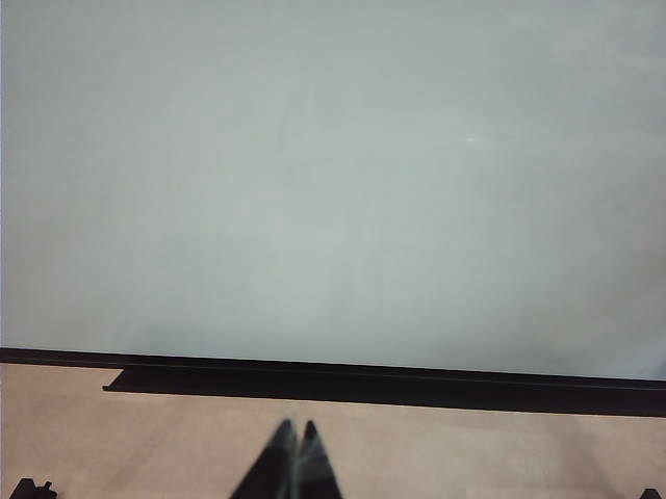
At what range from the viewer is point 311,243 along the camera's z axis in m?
0.557

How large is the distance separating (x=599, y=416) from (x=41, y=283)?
699 millimetres

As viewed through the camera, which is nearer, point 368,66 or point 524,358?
point 368,66

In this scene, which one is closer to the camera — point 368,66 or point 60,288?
point 368,66

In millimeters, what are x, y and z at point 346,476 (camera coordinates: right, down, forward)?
(4, 227, 476)

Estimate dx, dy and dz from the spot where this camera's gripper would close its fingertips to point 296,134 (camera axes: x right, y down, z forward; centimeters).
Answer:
(-4.0, -16.2, 41.1)

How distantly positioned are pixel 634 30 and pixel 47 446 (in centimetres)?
72.3

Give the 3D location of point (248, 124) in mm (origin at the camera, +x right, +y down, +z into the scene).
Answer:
(-100, -135, 504)

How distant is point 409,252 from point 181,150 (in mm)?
281

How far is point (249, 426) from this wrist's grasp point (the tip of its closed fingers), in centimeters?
47.1

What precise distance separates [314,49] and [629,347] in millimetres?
513

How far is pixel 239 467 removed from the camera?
1.588ft

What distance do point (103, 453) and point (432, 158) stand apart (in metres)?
0.465

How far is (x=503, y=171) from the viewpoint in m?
0.508

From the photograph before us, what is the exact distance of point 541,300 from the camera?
0.570 m

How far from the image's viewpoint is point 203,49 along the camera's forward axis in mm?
476

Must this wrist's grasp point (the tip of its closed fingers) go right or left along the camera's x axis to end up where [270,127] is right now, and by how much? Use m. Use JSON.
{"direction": "left", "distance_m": 0.067}

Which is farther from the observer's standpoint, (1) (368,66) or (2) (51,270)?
(2) (51,270)

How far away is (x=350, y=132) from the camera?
0.501 meters

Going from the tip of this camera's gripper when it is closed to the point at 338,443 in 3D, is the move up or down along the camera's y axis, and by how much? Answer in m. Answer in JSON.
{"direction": "down", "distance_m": 0.170}

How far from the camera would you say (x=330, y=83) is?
1.582 ft

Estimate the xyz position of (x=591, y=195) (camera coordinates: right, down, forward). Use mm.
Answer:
(270, -59, 514)

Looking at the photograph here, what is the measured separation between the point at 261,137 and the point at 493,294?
327 mm

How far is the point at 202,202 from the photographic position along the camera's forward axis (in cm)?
54.4

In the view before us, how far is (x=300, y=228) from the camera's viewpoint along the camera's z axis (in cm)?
55.0
